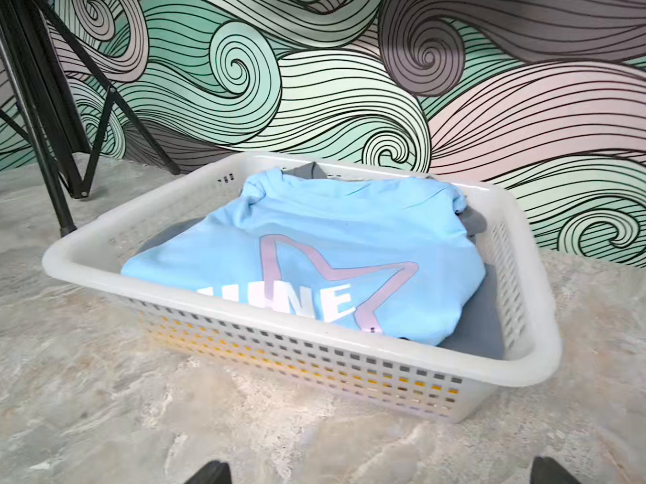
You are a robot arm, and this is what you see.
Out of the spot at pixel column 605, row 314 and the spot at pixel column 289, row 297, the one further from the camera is the spot at pixel column 605, row 314.
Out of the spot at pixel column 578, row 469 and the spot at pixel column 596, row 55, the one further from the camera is the spot at pixel column 596, row 55.
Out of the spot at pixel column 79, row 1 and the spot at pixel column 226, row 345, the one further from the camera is the spot at pixel column 79, row 1.
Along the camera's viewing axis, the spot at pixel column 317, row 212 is 36.7 centimetres out.
